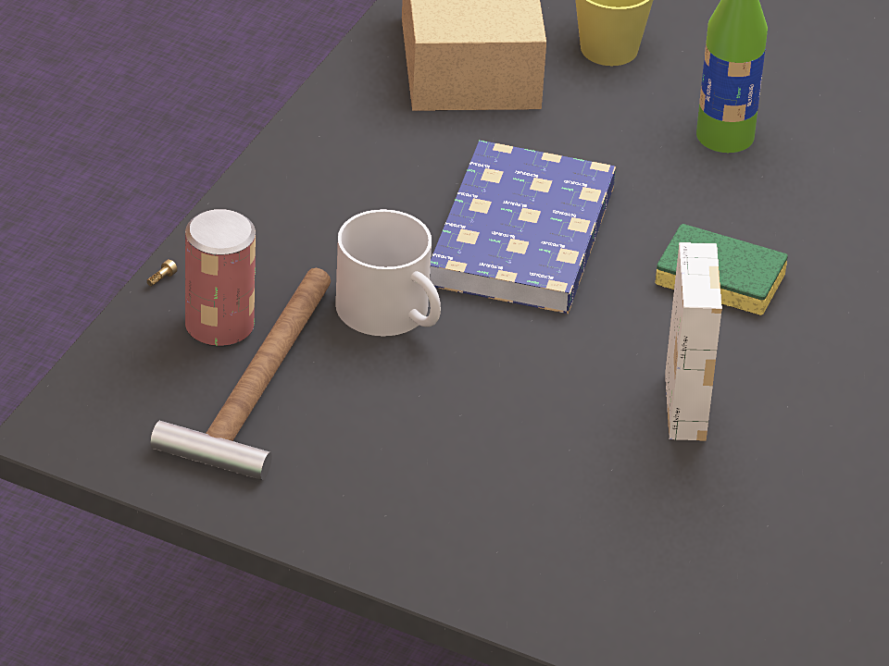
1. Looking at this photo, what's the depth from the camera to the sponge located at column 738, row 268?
3.83 m
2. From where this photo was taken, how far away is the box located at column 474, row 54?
3.99 m
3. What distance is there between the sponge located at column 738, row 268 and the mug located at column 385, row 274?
0.36 m
